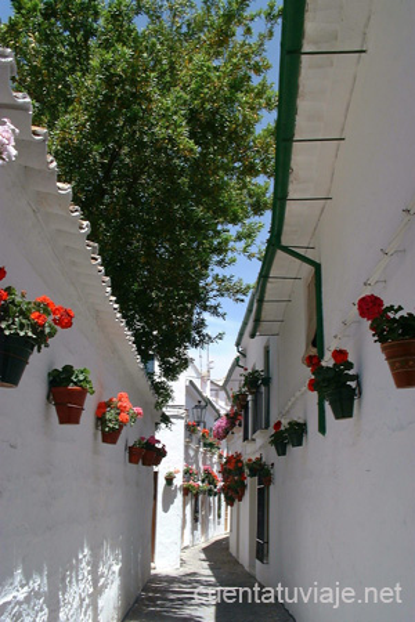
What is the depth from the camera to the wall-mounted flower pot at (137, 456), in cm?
950.8
